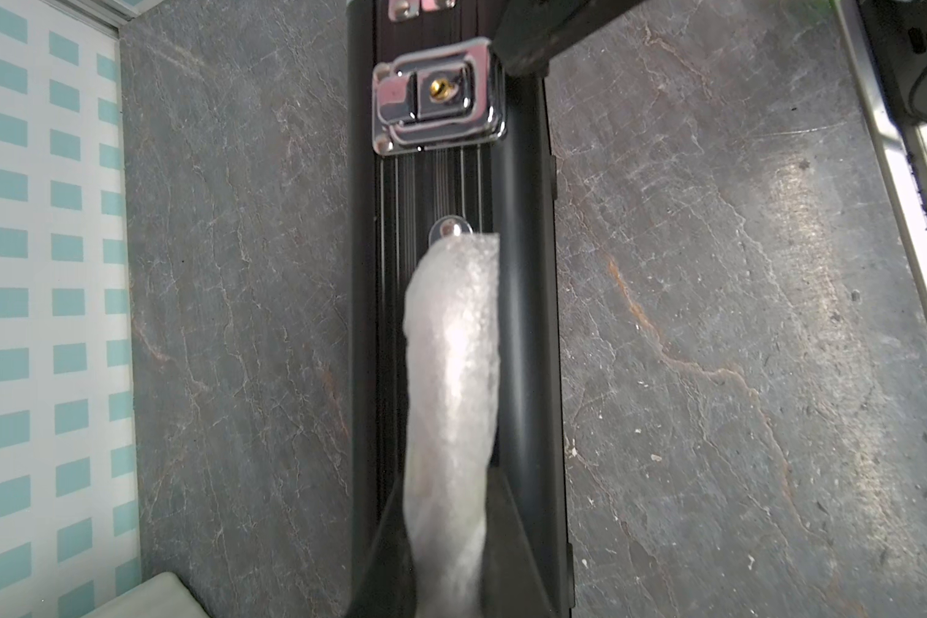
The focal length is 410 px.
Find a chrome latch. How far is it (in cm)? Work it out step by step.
Position in the image: (439, 103)
Endpoints: (373, 104), (503, 87)
Apparent size = √((503 - 373)² + (104 - 87)²) = 131 px
Physical size ≈ 3.9 cm
Depth = focal length · physical size / apparent size = 410 · 3.9 / 131 = 12.2 cm
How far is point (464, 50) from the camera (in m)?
0.12
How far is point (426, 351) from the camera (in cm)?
7.0
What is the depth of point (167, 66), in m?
0.50
